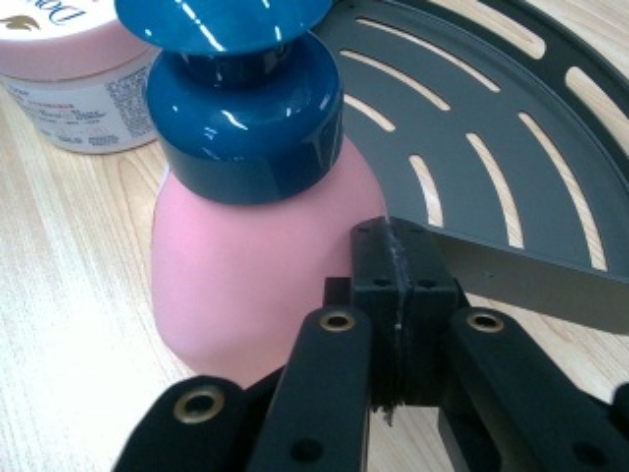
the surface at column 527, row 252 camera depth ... 159 millimeters
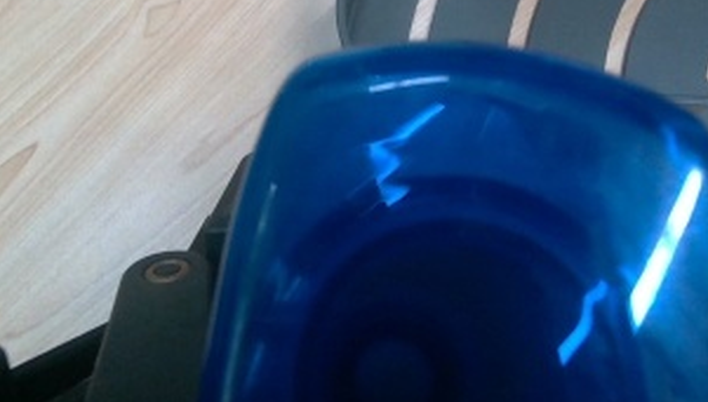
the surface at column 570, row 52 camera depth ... 208 millimeters
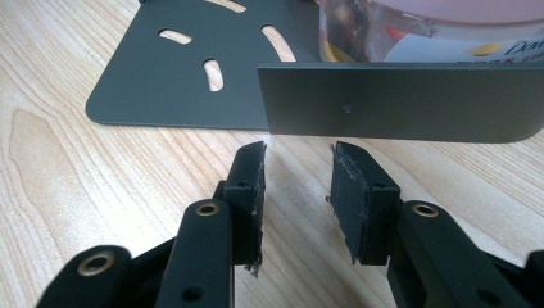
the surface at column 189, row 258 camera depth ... 53 millimeters
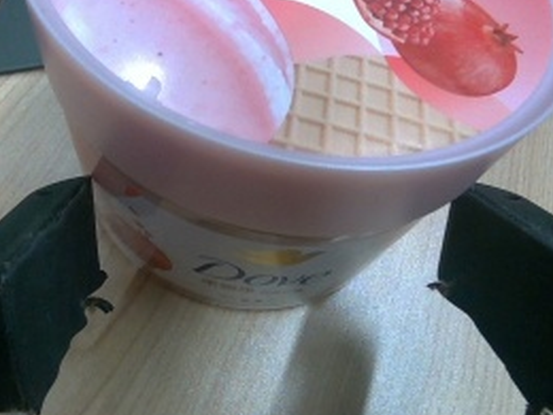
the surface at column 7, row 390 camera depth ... 62 millimeters
